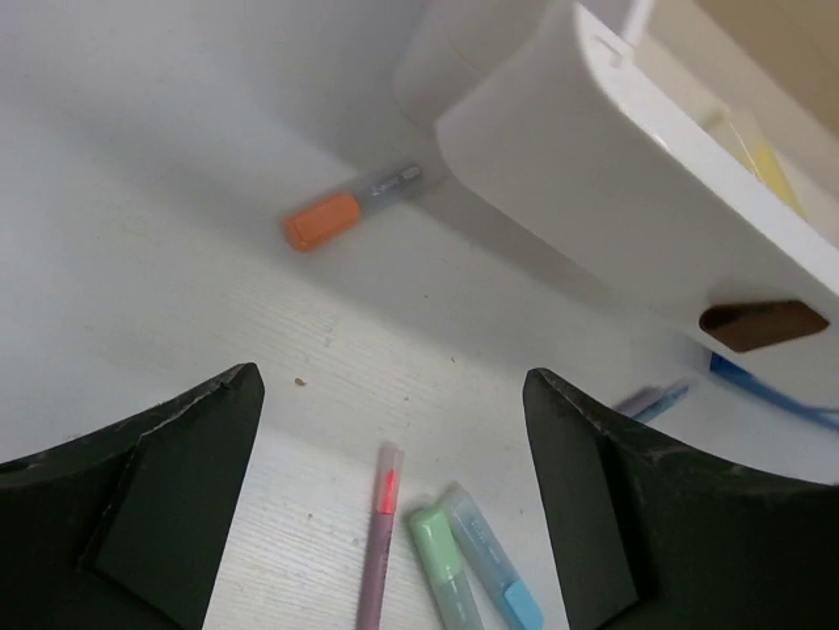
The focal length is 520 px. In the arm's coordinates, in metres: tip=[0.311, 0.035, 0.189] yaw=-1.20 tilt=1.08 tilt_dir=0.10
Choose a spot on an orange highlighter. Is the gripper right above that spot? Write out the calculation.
Orange highlighter: pixel (316, 223)
Spot straight below the gripper: (272, 383)
Error right in the image ≈ 0.019 m
Error up in the image ≈ 0.093 m
Image right, in the arm's axes = (cos(yaw), sin(yaw)) = (cos(-1.20), sin(-1.20)) = (0.362, -0.932)
Image up, in the arm's axes = (-sin(yaw), cos(yaw)) = (0.932, 0.362)
Move = error right × image right + error up × image up = 0.019 × (0.362, -0.932) + 0.093 × (0.932, 0.362) = (0.094, 0.016) m
Goal = tip + move = (0.311, 0.035) + (0.094, 0.016) = (0.405, 0.051) m
Distance to move = √(0.094² + 0.016²) = 0.095 m
Lined up (within 0.02 m)? 0.095 ≥ 0.02, so no
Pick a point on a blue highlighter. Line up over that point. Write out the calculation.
Blue highlighter: pixel (476, 538)
Spot straight below the gripper: (272, 383)
Error right in the image ≈ 0.135 m
Error up in the image ≈ -0.102 m
Image right, in the arm's axes = (cos(yaw), sin(yaw)) = (cos(-1.20), sin(-1.20)) = (0.362, -0.932)
Image up, in the arm's axes = (-sin(yaw), cos(yaw)) = (0.932, 0.362)
Move = error right × image right + error up × image up = 0.135 × (0.362, -0.932) + (-0.102) × (0.932, 0.362) = (-0.046, -0.163) m
Goal = tip + move = (0.311, 0.035) + (-0.046, -0.163) = (0.265, -0.128) m
Distance to move = √((-0.046)² + (-0.163)²) = 0.169 m
Lined up already (within 0.02 m)? 0.169 ≥ 0.02, so no
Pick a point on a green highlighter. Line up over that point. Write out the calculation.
Green highlighter: pixel (429, 524)
Spot straight below the gripper: (272, 383)
Error right in the image ≈ 0.098 m
Error up in the image ≈ -0.087 m
Image right, in the arm's axes = (cos(yaw), sin(yaw)) = (cos(-1.20), sin(-1.20)) = (0.362, -0.932)
Image up, in the arm's axes = (-sin(yaw), cos(yaw)) = (0.932, 0.362)
Move = error right × image right + error up × image up = 0.098 × (0.362, -0.932) + (-0.087) × (0.932, 0.362) = (-0.046, -0.123) m
Goal = tip + move = (0.311, 0.035) + (-0.046, -0.123) = (0.265, -0.088) m
Distance to move = √((-0.046)² + (-0.123)²) = 0.131 m
Lined up already (within 0.02 m)? 0.131 ≥ 0.02, so no
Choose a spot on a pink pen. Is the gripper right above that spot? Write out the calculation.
Pink pen: pixel (391, 458)
Spot straight below the gripper: (272, 383)
Error right in the image ≈ 0.076 m
Error up in the image ≈ -0.048 m
Image right, in the arm's axes = (cos(yaw), sin(yaw)) = (cos(-1.20), sin(-1.20)) = (0.362, -0.932)
Image up, in the arm's axes = (-sin(yaw), cos(yaw)) = (0.932, 0.362)
Move = error right × image right + error up × image up = 0.076 × (0.362, -0.932) + (-0.048) × (0.932, 0.362) = (-0.017, -0.088) m
Goal = tip + move = (0.311, 0.035) + (-0.017, -0.088) = (0.294, -0.053) m
Distance to move = √((-0.017)² + (-0.088)²) = 0.090 m
Lined up (within 0.02 m)? 0.090 ≥ 0.02, so no
